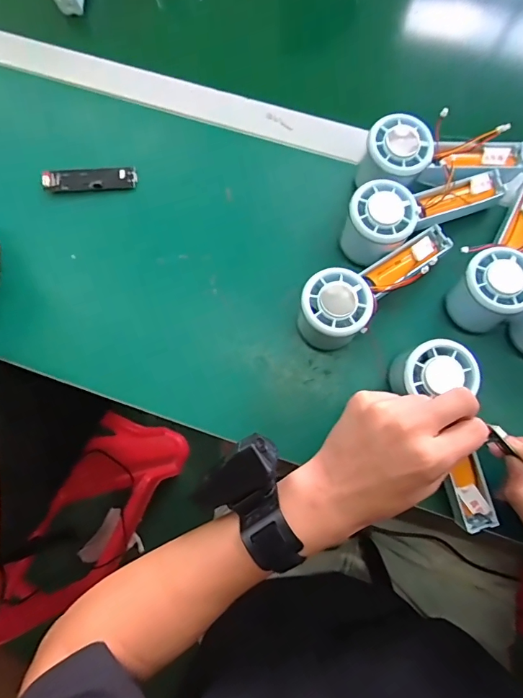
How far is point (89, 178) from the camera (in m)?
0.430
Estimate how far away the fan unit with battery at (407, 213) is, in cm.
39.0
